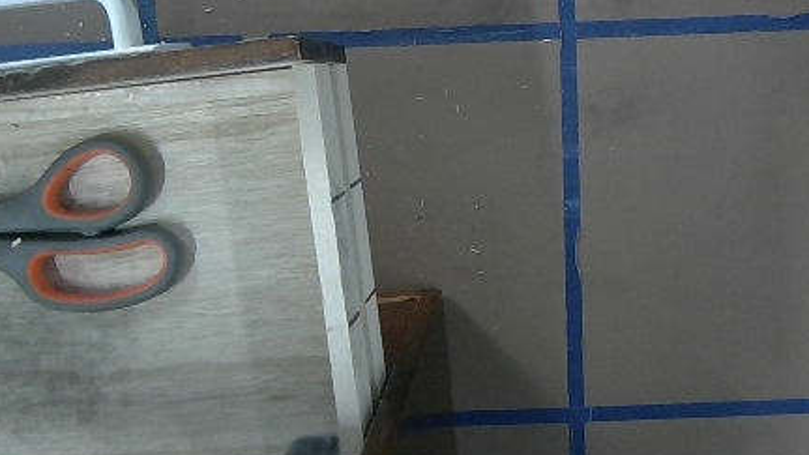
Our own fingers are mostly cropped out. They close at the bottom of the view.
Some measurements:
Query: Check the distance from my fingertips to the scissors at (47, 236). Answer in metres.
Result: 0.330
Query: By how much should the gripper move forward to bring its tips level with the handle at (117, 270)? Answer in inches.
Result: 9.2
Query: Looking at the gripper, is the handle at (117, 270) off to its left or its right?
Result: left
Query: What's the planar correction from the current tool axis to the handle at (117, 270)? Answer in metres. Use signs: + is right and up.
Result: [-0.206, -0.028]
